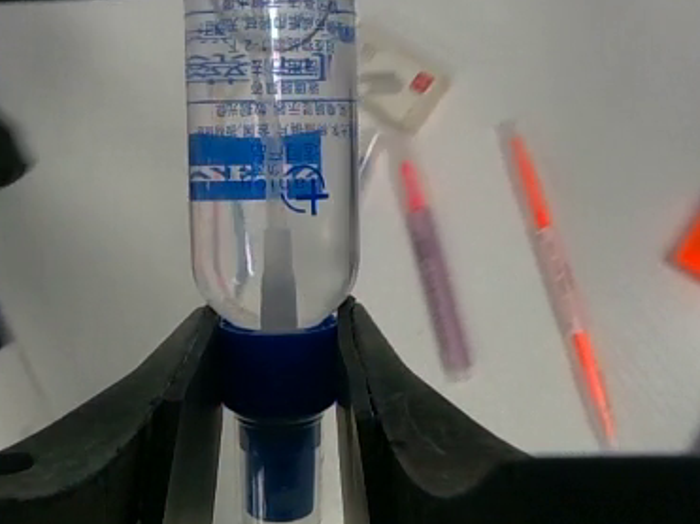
farther from camera: the spot at pixel column 574, row 291 than the spot at pixel column 293, row 383? Write 1 for yes and 0 for no.
1
depth of the spot at pixel column 610, row 257
No need to be exact. Spell it out.
Three hundred thirty-four millimetres.
Need depth of the spot at pixel column 200, row 281 from the camera. No need to be exact. Spell it out.
One hundred thirty-seven millimetres.
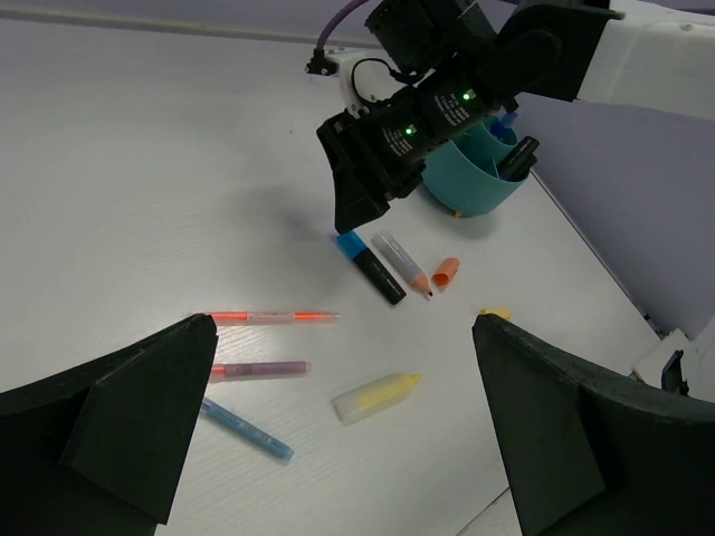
farther from camera: the spot at pixel column 210, row 511 than the spot at pixel column 182, row 99? Write 1 for yes and 0 for no.
0
depth of the spot at pixel column 296, row 103
No need to be exact. Spell it out.
Six hundred twenty-six millimetres.
Need depth of the spot at pixel column 554, row 356 from the camera. No need to be exact. Spell it out.
One hundred one millimetres.
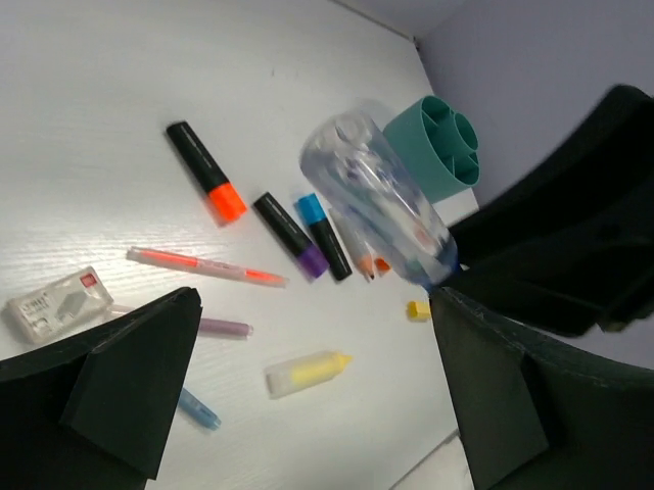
farther from camera: the spot at pixel column 123, row 346 than the spot at pixel column 140, row 294? Write 1 for yes and 0 for no.
0
depth of the spot at pixel column 199, row 339
No need to be exact. Spell it out.
Three hundred twenty-eight millimetres.
Need depth of the spot at pixel column 91, row 161 from the camera. No need to be exact. Spell it out.
Three hundred fifteen millimetres.
